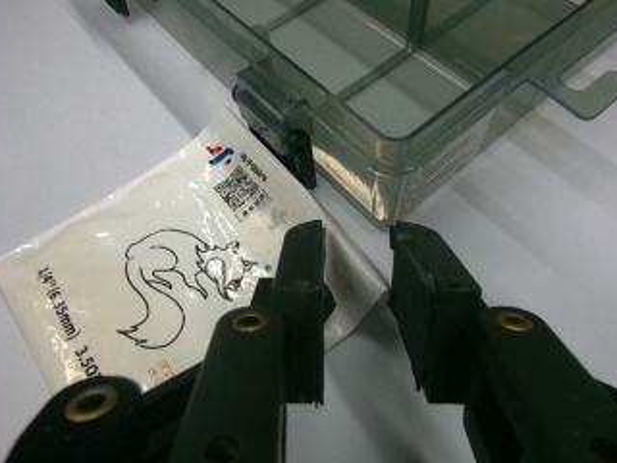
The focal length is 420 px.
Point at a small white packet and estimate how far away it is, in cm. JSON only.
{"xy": [120, 284], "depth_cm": 11.4}
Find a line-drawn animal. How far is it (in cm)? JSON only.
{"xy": [174, 265], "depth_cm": 11.5}
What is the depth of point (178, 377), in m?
0.064
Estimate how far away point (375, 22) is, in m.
0.161
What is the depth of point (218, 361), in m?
0.057
